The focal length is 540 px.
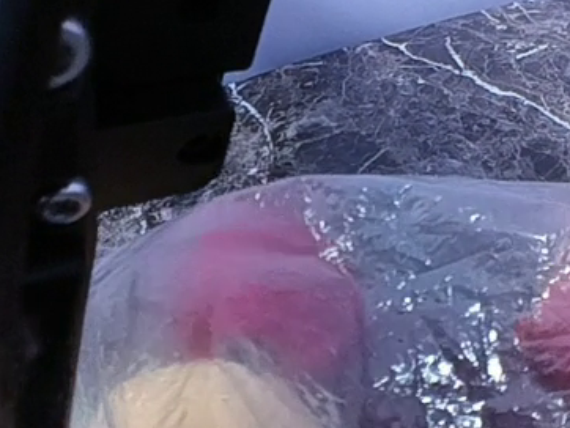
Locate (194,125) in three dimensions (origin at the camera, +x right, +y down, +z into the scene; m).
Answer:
(-0.013, -0.013, 0.076)

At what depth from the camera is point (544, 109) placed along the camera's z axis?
0.348m

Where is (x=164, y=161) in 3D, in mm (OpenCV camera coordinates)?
(-18, -8, 79)

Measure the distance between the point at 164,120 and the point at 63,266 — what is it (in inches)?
0.99

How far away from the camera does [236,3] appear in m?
0.068

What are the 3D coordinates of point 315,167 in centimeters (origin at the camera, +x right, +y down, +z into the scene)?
(2.1, -3.1, 36.4)

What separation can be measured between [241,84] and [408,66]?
169 millimetres

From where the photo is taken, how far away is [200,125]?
0.076 meters

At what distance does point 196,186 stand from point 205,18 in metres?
0.030

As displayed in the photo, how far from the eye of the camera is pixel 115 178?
7.6cm

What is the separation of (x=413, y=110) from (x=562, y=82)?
4.80 inches

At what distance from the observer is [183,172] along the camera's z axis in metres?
0.083

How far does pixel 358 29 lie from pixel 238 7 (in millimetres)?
531

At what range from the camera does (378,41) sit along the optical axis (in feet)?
1.727

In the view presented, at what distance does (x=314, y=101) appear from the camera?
1.477 ft

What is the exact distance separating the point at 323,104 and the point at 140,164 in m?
0.374

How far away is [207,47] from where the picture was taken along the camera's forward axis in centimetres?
7.2

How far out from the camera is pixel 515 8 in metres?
0.515
